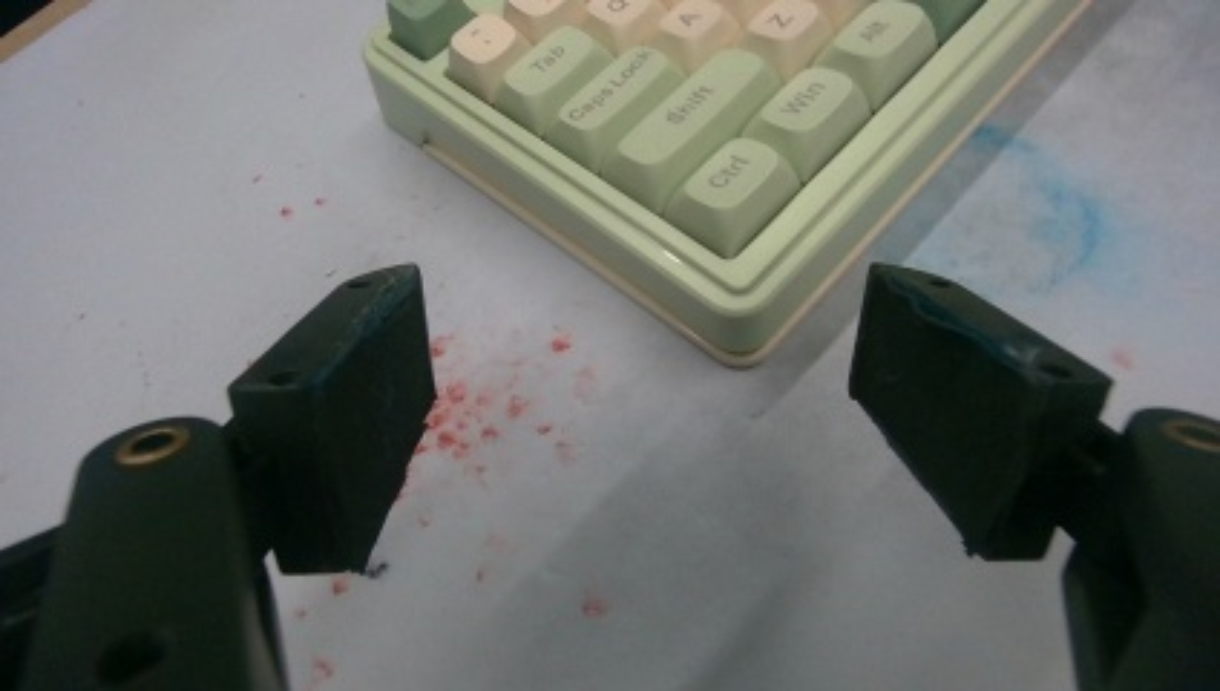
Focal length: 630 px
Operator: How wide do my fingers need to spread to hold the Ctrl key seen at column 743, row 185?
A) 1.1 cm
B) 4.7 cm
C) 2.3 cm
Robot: C
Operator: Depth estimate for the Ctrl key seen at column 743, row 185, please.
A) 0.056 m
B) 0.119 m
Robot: B
